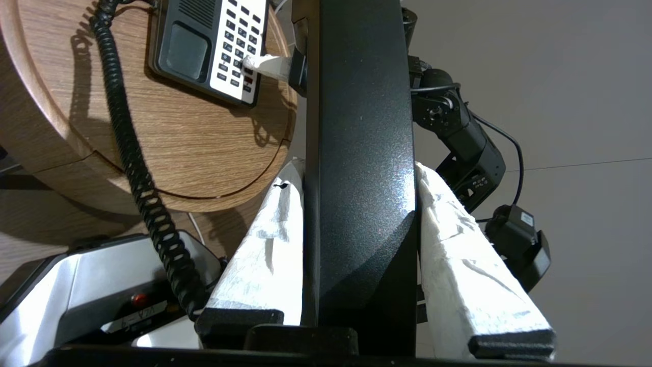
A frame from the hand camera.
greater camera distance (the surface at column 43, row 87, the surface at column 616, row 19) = The surface at column 616, row 19.
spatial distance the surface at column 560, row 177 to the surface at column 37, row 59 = 0.96m.
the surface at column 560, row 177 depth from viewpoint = 0.78m.
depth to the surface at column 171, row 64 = 0.39m.
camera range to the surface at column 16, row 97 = 0.31m.
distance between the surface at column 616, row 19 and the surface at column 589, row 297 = 0.63m.
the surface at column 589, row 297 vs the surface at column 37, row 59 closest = The surface at column 37, row 59.
